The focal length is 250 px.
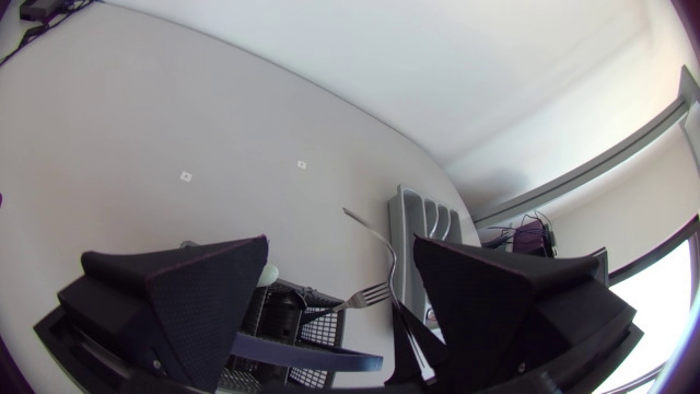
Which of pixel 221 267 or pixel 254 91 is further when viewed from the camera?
pixel 254 91

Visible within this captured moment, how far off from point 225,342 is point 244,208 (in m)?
0.35

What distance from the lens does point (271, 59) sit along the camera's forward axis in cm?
58.5

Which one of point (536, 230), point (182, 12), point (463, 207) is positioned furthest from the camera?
point (536, 230)

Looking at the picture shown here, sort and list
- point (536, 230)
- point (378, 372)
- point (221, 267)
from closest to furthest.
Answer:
point (221, 267)
point (378, 372)
point (536, 230)

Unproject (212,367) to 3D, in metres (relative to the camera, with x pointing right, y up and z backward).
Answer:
(-0.043, -0.064, -0.057)

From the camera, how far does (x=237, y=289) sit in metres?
0.08

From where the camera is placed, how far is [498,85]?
600 millimetres

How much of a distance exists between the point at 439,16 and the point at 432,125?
1.263 ft

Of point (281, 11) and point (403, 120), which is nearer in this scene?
point (281, 11)

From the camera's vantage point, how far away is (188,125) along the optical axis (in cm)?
38.8

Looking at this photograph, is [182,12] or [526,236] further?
[526,236]

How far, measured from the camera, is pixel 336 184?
541mm

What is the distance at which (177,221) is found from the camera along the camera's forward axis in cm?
31.8

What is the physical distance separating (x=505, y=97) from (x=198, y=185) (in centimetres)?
85.2

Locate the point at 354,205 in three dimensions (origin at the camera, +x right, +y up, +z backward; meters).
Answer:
(0.034, -0.060, -0.548)

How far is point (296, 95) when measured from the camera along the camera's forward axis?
0.59 meters

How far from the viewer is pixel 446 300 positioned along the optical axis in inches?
2.94

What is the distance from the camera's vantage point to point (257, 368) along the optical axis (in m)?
0.26

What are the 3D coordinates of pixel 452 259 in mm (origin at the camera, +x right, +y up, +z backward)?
(38, -27, -74)

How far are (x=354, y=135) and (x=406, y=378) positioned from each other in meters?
0.58

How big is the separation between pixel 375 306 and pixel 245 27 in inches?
27.85

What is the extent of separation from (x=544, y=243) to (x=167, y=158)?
1.52 meters
